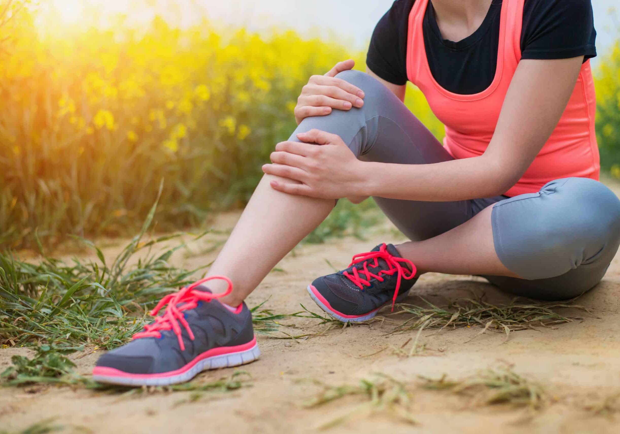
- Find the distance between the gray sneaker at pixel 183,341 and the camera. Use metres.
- around 1.187 metres
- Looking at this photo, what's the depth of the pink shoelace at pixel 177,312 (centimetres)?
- around 120.9 centimetres
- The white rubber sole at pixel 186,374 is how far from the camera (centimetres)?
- around 117.7 centimetres
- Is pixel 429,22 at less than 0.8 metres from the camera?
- nope
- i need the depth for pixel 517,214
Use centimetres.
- around 129.0 centimetres
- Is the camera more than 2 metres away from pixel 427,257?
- nope
